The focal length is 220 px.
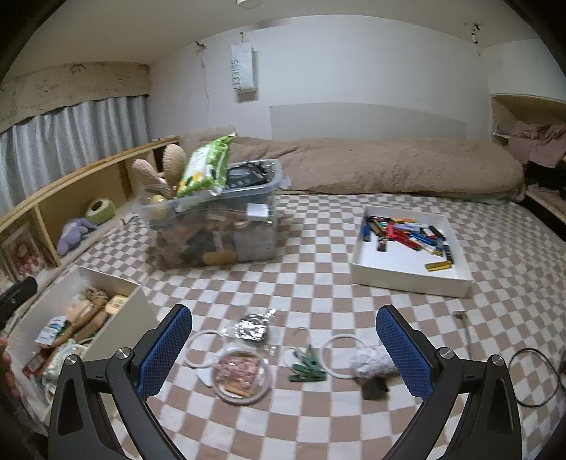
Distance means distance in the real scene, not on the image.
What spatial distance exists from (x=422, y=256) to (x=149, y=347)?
56.1cm

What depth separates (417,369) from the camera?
6.3cm

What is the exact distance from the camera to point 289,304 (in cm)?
39.9

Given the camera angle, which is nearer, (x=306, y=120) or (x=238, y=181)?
(x=238, y=181)

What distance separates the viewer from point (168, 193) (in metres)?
0.45

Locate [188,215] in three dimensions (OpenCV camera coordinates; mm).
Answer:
(-221, -64, 461)

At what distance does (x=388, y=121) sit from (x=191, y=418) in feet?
4.37

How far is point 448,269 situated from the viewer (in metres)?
0.41

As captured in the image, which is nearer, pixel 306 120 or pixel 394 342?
pixel 394 342

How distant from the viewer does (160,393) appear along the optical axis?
23.3cm

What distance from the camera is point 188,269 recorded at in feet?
1.75

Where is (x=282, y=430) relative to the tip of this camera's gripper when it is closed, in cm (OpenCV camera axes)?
(-0.4, 19.4, 6.7)

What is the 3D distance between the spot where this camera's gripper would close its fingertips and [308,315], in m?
0.26

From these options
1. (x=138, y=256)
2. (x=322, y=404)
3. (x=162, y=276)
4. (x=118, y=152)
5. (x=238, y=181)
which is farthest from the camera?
(x=118, y=152)

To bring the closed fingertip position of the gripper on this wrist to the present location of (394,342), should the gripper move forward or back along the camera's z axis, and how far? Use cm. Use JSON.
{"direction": "back", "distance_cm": 4.5}

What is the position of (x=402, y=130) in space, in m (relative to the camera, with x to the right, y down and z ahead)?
(0.631, -0.609, 0.939)

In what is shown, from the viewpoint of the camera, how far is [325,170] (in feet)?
2.83

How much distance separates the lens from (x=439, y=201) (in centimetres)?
72.1

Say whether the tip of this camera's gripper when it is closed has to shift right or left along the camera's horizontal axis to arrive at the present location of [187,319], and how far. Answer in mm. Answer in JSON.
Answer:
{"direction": "left", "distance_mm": 52}

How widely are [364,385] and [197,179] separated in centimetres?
46.7

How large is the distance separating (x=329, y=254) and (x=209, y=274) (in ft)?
0.97

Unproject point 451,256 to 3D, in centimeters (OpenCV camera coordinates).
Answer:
(42.3, 3.3, 43.6)

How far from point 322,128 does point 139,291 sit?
109.9 cm

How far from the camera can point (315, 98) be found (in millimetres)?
958

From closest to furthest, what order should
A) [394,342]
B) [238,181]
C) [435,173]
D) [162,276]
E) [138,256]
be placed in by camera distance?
[394,342] < [238,181] < [162,276] < [138,256] < [435,173]

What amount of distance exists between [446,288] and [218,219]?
509 millimetres

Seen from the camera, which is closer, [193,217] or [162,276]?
[193,217]
